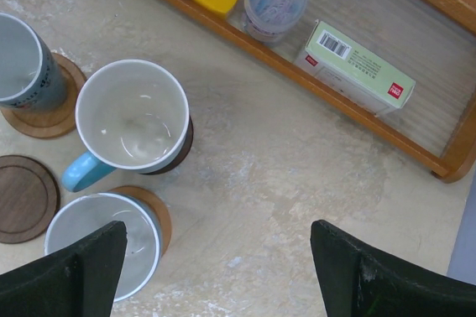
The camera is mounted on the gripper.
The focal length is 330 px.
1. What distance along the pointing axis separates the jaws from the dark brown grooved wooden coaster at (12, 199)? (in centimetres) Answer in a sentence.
Depth-wise, along the approach, the dark brown grooved wooden coaster at (12, 199) lies in front of the fingers by 12.0 cm.
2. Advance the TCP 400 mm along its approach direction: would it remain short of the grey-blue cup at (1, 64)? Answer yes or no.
no
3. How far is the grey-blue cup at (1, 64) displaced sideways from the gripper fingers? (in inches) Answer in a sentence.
I need to move sideways to line up with the grey-blue cup at (1, 64), and the move is 7.7 in to the left.
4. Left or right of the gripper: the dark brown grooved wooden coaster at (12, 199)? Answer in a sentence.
To reach the dark brown grooved wooden coaster at (12, 199), the hand has to go left.
